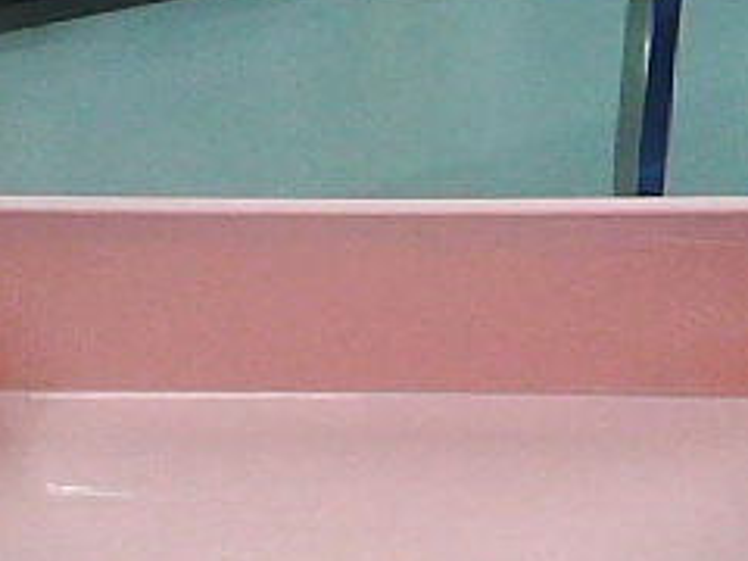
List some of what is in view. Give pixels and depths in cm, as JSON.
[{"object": "pink plastic bin", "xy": [266, 546], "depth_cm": 44.8}]
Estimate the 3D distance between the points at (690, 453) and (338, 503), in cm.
10.7
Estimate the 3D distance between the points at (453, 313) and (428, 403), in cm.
4.9
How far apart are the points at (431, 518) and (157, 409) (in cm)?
9.2
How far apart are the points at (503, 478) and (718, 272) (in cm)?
9.5
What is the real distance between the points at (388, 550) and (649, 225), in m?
0.13
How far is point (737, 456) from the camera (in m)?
0.46
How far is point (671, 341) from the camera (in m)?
0.45
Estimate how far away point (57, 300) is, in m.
0.43
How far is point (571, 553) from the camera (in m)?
0.44
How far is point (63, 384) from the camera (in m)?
0.47
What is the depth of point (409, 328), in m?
0.45
